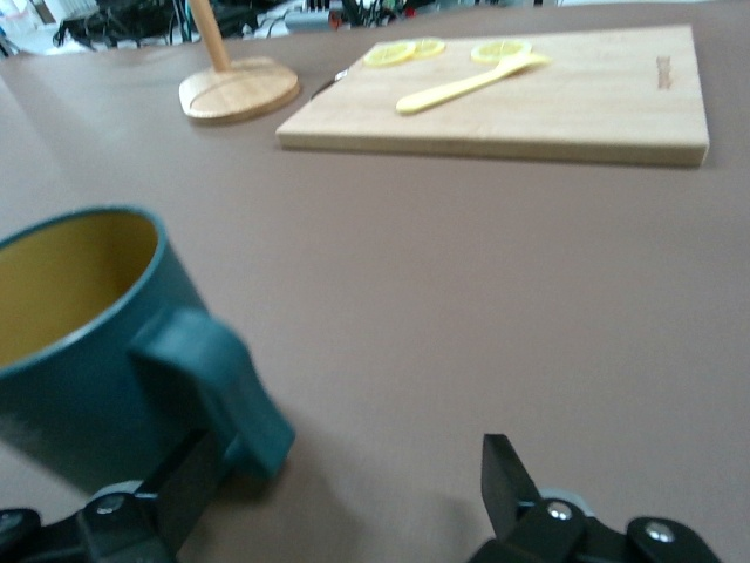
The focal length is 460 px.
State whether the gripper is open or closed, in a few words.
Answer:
The gripper is open.
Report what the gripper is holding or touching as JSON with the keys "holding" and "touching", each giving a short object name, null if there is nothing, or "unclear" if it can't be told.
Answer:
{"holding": null, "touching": "unclear"}
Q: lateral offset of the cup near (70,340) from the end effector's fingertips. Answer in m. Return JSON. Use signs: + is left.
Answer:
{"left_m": 0.069}
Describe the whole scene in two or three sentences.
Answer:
A teal mug with a yellow interior is at the left of a brownish-grey tabletop, close to the black gripper fingers at the bottom of the view. Farther back, a light wooden cutting board holds lemon slices and a pale yellow utensil, and a wooden stand with a round base is to its left. Dark cables and other clutter are visible in the background beyond the table.
